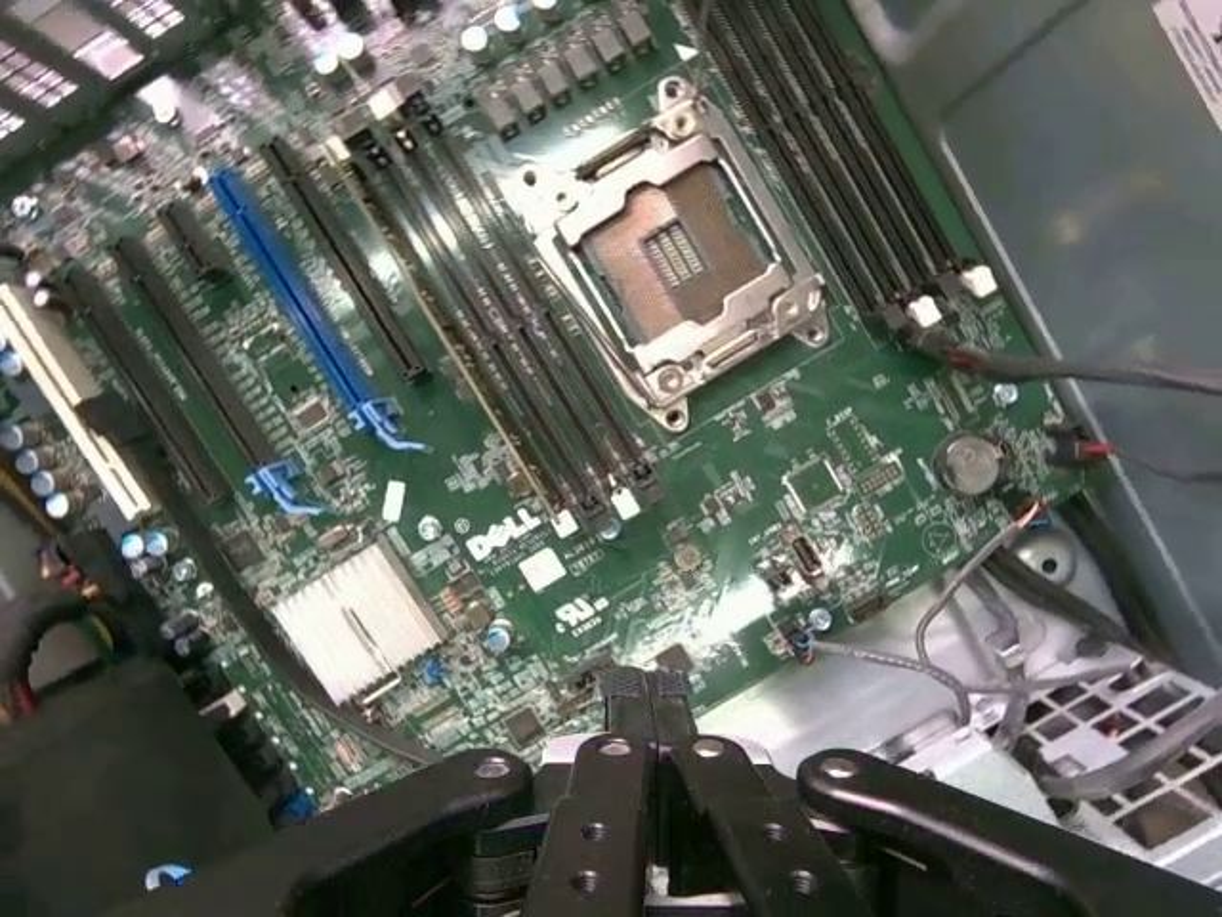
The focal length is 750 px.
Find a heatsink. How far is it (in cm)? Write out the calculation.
Location: (358, 621)
Opposite edges: (304, 660), (414, 587)
Size in pixels = sqrt((414 - 304)^2 + (660 - 587)^2) = 132 px
Physical size ≈ 4.6 cm
Distance from the camera = focal length * physical size / size in pixels = 750 * 4.6 / 132 = 26.1 cm
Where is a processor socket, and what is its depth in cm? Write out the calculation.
Location: (673, 249)
Opposite edges: (608, 146), (740, 361)
Size in pixels = sqrt((740 - 608)^2 + (361 - 146)^2) = 252 px
Physical size ≈ 8.4 cm
Distance from the camera = focal length * physical size / size in pixels = 750 * 8.4 / 252 = 25.0 cm
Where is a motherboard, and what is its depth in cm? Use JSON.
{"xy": [451, 348], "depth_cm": 24.7}
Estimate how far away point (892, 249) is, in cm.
25.5
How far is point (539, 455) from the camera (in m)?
0.260
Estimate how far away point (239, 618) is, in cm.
26.0
